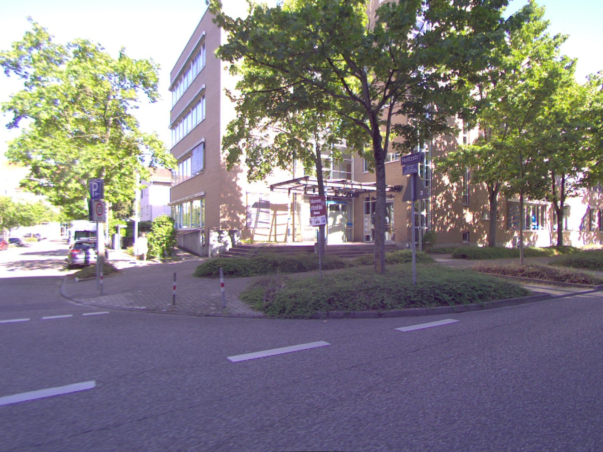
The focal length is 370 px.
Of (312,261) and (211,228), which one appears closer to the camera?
(312,261)

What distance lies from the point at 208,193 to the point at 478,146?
16967 millimetres

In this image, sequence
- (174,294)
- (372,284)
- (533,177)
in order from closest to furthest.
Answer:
(372,284) → (174,294) → (533,177)

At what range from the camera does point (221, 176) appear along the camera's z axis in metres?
23.9

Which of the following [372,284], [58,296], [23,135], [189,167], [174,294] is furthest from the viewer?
[189,167]

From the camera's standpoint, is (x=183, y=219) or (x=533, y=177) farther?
(x=183, y=219)

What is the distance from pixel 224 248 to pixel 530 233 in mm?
26840

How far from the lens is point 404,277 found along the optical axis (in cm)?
859

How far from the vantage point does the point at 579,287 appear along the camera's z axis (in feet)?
33.0

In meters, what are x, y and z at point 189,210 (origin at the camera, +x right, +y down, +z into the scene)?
(-9.11, -1.17, 30.59)

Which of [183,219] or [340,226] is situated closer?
[340,226]

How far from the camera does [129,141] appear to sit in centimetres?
1588

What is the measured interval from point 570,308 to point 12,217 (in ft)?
234

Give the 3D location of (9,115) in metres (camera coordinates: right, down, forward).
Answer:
(-11.53, -4.22, 15.24)

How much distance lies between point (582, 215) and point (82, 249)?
144 feet

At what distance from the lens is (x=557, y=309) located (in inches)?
291

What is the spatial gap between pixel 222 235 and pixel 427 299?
15.0 meters

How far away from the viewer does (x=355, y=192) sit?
2721 cm

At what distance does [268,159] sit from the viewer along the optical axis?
58.9 ft

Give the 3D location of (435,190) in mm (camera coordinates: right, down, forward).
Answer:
(9031, -2293, 24671)

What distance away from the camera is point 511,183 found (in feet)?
46.2

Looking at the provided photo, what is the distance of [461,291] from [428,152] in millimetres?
18240

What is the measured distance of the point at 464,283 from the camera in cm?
838
